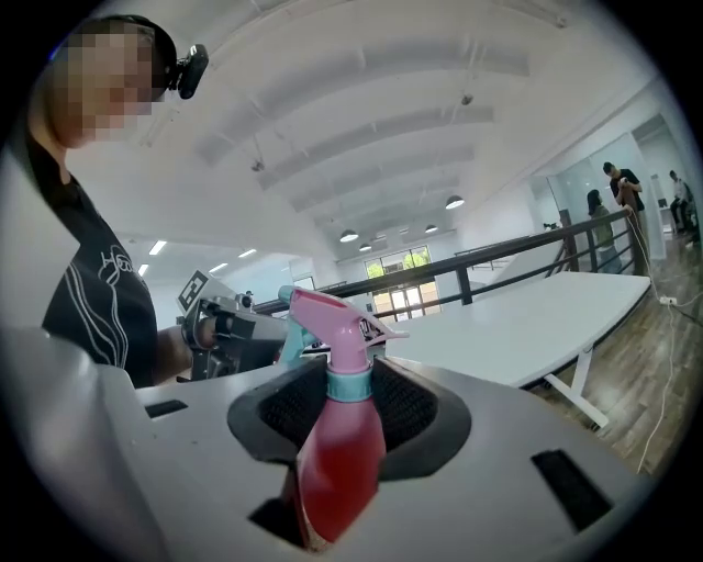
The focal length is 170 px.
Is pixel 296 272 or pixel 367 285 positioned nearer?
pixel 367 285

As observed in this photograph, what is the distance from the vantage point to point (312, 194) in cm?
525.1

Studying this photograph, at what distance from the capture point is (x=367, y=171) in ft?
15.475

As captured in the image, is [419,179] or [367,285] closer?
[367,285]

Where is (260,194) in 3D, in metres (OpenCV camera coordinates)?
(-2.749, -2.518, 4.315)

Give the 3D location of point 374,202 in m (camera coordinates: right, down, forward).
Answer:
(0.902, -3.165, 6.521)

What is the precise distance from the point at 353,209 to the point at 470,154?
494.4 centimetres

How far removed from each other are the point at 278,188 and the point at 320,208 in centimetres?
197.2

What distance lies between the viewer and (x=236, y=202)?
3.786 metres

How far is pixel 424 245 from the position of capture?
28.797ft

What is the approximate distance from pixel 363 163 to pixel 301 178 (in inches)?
73.25

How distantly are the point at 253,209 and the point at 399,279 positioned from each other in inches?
199.45

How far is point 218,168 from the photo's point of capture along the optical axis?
106.49 inches

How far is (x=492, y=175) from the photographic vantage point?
384.4 centimetres

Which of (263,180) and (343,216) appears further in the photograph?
(343,216)

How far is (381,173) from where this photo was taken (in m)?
4.928

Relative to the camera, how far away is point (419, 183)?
571.7 centimetres

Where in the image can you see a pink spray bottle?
(336, 439)
